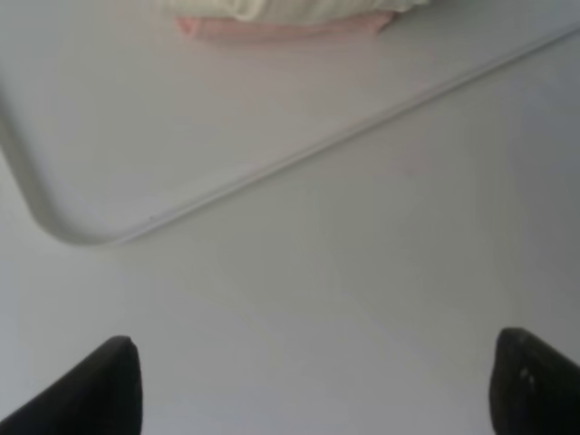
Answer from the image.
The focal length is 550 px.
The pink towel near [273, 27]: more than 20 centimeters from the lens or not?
yes

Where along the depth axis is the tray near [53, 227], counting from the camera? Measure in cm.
Close to 28.3 centimeters.

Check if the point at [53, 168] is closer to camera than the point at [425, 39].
yes

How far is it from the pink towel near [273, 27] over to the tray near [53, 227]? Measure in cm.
It comes to 15.7 centimeters.

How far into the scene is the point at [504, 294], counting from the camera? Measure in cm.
It's about 31.1 centimeters away.

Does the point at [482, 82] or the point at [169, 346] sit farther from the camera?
It's the point at [482, 82].

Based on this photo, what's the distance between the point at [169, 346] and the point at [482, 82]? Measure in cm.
Close to 23.4 centimeters.

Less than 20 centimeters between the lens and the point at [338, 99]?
no

